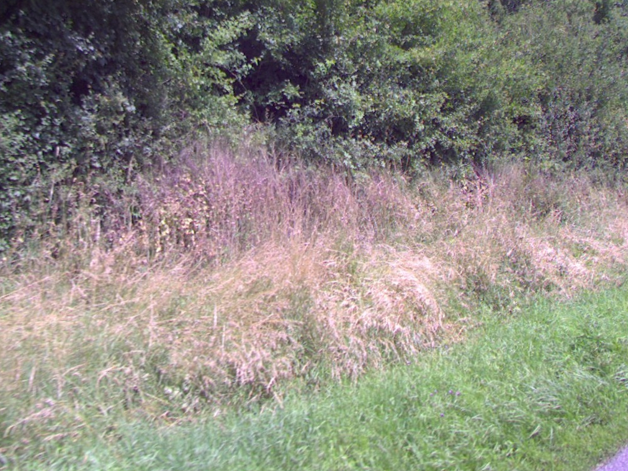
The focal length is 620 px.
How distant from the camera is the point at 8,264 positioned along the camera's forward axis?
590 centimetres

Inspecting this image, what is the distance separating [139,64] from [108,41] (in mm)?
1256

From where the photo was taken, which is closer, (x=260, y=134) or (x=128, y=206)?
(x=128, y=206)

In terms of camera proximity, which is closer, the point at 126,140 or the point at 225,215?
the point at 126,140

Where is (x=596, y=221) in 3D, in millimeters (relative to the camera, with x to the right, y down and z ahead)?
(5931, -314, 13851)

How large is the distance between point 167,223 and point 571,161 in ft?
35.0

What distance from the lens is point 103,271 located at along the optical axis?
6566 millimetres

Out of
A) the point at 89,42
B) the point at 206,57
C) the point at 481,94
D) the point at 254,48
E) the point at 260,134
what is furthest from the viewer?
the point at 481,94

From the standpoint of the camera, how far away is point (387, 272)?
759 centimetres

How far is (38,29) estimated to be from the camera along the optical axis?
6.04m

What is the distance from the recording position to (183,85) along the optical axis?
8100mm

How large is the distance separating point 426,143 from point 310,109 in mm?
3212

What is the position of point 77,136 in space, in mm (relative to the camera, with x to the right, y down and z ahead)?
(-2741, -1093, 6849)

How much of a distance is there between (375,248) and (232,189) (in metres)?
1.99

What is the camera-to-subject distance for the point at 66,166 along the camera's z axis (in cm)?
640

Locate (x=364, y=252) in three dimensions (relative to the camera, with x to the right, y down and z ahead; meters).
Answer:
(0.64, 0.20, 8.25)

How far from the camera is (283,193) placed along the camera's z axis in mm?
8345

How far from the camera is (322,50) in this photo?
31.7ft

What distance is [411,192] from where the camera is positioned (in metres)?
11.3

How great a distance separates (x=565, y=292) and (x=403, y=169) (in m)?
3.71

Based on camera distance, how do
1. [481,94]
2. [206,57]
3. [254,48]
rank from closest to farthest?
[206,57] < [254,48] < [481,94]

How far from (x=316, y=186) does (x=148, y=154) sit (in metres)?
2.65
